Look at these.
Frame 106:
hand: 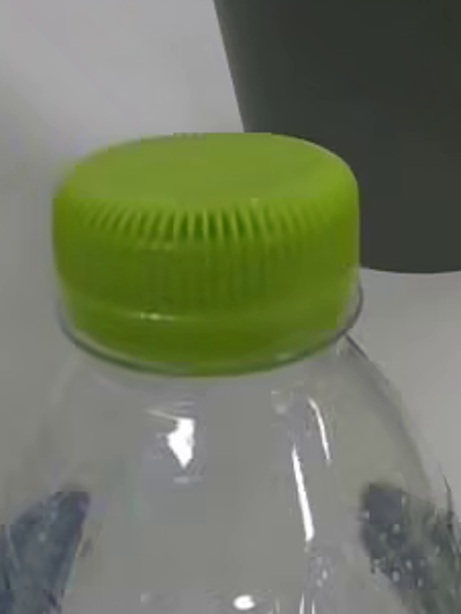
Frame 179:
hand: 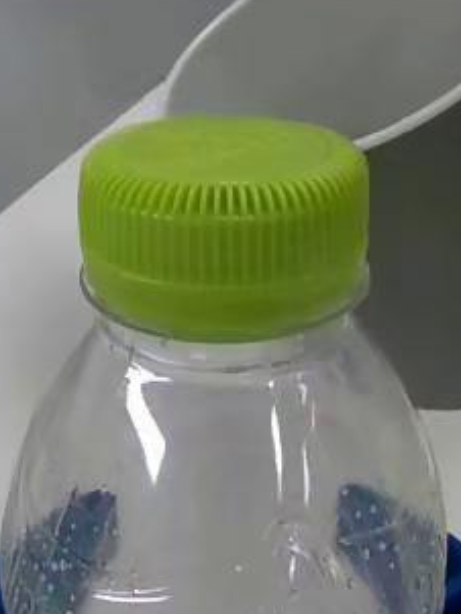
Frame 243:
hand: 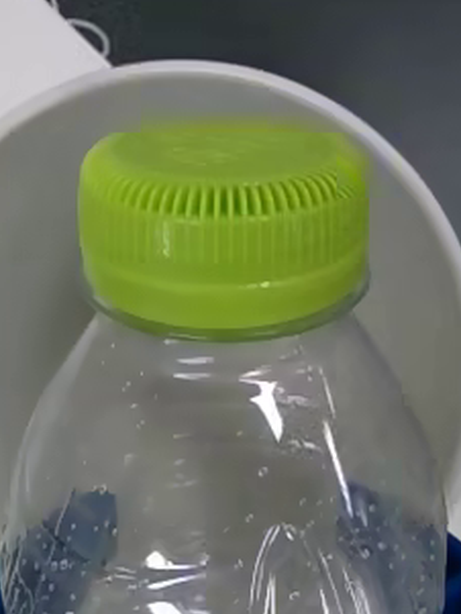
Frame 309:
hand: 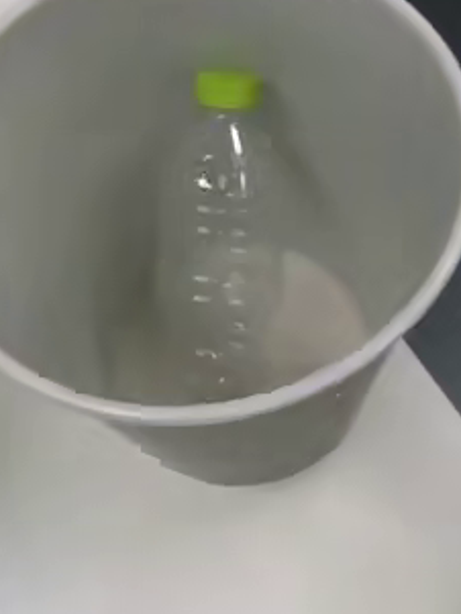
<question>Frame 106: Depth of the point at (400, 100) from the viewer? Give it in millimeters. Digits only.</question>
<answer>280</answer>
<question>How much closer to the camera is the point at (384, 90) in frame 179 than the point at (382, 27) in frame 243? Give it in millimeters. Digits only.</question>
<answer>761</answer>
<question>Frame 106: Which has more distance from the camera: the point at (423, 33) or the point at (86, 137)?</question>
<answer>point at (86, 137)</answer>
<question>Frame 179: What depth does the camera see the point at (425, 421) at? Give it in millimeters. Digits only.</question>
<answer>503</answer>
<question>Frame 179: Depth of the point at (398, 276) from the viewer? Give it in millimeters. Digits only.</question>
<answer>398</answer>
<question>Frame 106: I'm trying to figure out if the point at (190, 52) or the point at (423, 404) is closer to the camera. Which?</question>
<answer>point at (423, 404)</answer>
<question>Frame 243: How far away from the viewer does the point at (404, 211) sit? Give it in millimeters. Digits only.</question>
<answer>278</answer>
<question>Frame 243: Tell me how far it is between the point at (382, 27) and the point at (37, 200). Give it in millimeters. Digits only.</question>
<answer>1085</answer>
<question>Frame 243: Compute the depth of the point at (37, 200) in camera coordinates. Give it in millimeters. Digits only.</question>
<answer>332</answer>
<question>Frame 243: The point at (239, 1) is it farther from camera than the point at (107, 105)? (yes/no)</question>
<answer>yes</answer>
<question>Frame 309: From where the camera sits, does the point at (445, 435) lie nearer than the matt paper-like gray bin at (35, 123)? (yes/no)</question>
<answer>no</answer>
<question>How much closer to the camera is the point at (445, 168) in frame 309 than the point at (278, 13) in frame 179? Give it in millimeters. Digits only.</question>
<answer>188</answer>
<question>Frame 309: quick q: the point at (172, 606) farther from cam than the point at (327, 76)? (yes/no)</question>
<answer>yes</answer>
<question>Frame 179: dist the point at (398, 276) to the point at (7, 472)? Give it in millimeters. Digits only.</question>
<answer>388</answer>
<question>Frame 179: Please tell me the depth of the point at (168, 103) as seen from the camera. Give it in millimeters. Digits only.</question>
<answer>435</answer>
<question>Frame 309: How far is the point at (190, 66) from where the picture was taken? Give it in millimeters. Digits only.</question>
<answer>385</answer>
